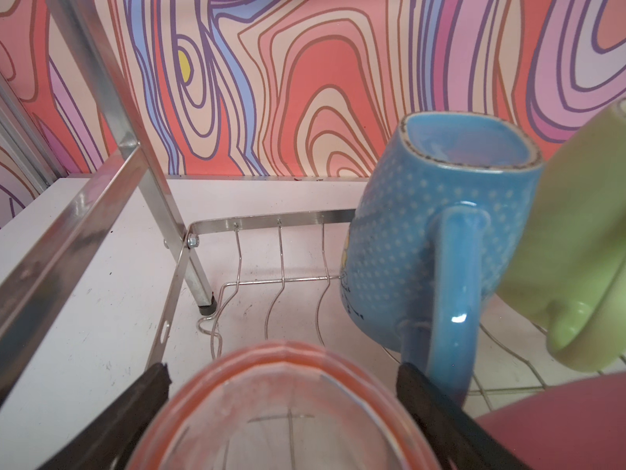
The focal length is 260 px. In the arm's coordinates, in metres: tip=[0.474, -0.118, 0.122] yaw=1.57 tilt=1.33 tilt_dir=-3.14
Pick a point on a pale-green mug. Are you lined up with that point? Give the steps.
Pale-green mug: pixel (574, 244)
Where the gripper would land, going straight down: (282, 458)
Gap right in the picture: about 0.149 m
Gap up in the picture: about 0.056 m
Picture right, in the arm's axes = (cos(yaw), sin(yaw)) = (cos(1.57), sin(1.57)) = (0.001, 1.000)
Picture up, in the arm's axes = (-sin(yaw), cos(yaw)) = (-1.000, 0.001)
Move = gap right * picture right + gap up * picture up = 0.149 * (0.001, 1.000) + 0.056 * (-1.000, 0.001) = (-0.056, 0.149) m
Goal = tip + move = (0.474, -0.118) + (-0.056, 0.149) = (0.418, 0.031) m
Distance to move = sqrt((-0.056)^2 + 0.149^2) = 0.159 m
Lined up (within 0.02 m)? 0.159 >= 0.02, so no
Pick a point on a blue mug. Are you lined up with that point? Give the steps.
Blue mug: pixel (411, 244)
Where the gripper would land, going straight down: (282, 458)
Gap right in the picture: about 0.058 m
Gap up in the picture: about 0.044 m
Picture right, in the arm's axes = (cos(yaw), sin(yaw)) = (cos(1.57), sin(1.57)) = (0.001, 1.000)
Picture up, in the arm's axes = (-sin(yaw), cos(yaw)) = (-1.000, 0.001)
Move = gap right * picture right + gap up * picture up = 0.058 * (0.001, 1.000) + 0.044 * (-1.000, 0.001) = (-0.044, 0.058) m
Goal = tip + move = (0.474, -0.118) + (-0.044, 0.058) = (0.430, -0.060) m
Distance to move = sqrt((-0.044)^2 + 0.058^2) = 0.073 m
Lined up (within 0.02 m)? 0.073 >= 0.02, so no
